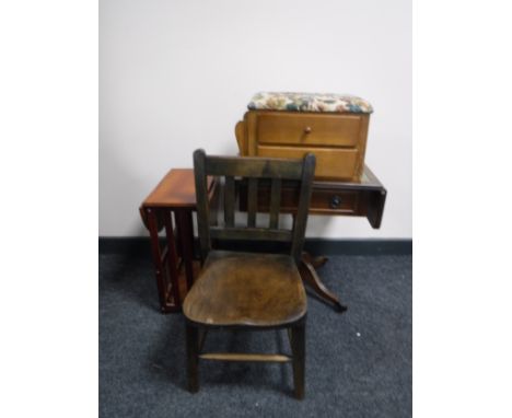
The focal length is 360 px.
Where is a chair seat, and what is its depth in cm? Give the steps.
Position in the image: (246, 291)
Opposite edges: (187, 294), (303, 288)
Span in the image = sqrt((303 - 187)^2 + (294 - 288)^2) = 116 px
Actual span ≈ 33.6 cm
Distance from the camera = focal length * actual span / span in the image = 360 * 33.6 / 116 = 104.3 cm
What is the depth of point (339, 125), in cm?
112.0
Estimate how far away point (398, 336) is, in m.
1.352
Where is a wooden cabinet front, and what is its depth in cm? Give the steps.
Position in the image: (307, 138)
Opposite edges: (236, 128), (364, 149)
Span in the image = sqrt((364 - 236)^2 + (149 - 128)^2) = 130 px
Actual span ≈ 41.5 cm
Distance from the camera = focal length * actual span / span in the image = 360 * 41.5 / 130 = 114.9 cm
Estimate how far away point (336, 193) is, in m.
1.214
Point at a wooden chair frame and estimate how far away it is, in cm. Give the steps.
Position in the image: (252, 233)
Opposite edges: (247, 360), (254, 159)
Span in the image = sqrt((254 - 247)^2 + (360 - 159)^2) = 201 px
Actual span ≈ 59.9 cm
Distance from the camera = focal length * actual span / span in the image = 360 * 59.9 / 201 = 107.3 cm
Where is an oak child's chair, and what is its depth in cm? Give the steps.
Position in the image: (248, 273)
Opposite edges: (242, 360), (255, 159)
Span in the image = sqrt((255 - 242)^2 + (360 - 159)^2) = 201 px
Actual span ≈ 59.7 cm
Distance from the camera = focal length * actual span / span in the image = 360 * 59.7 / 201 = 106.9 cm
